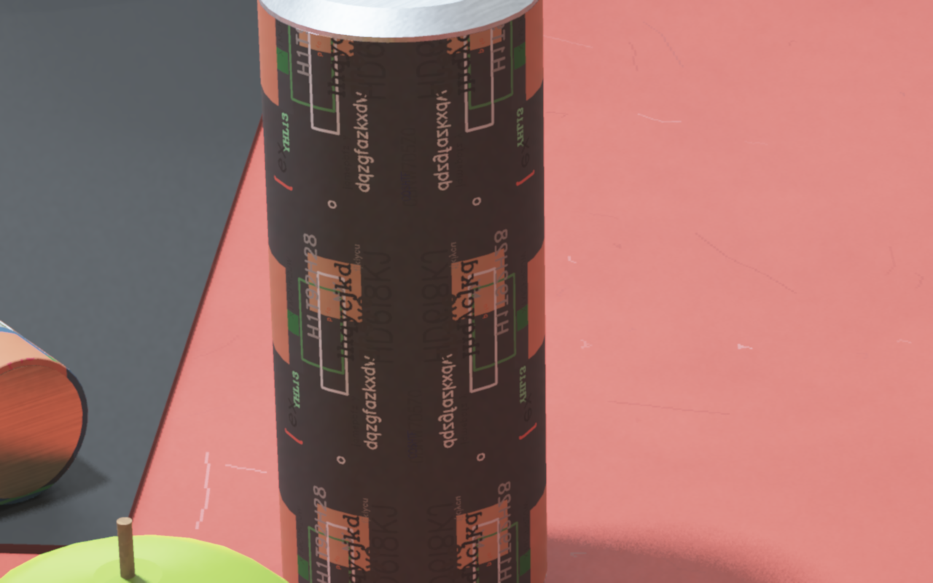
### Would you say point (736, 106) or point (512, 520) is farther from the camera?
Point (736, 106) is deeper.

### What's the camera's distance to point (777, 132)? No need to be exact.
I'd estimate 95 cm.

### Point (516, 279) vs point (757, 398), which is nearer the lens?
Point (516, 279) is nearer.

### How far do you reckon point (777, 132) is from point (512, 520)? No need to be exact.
About 26 cm apart.

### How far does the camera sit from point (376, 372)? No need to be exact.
Estimated at 69 cm.

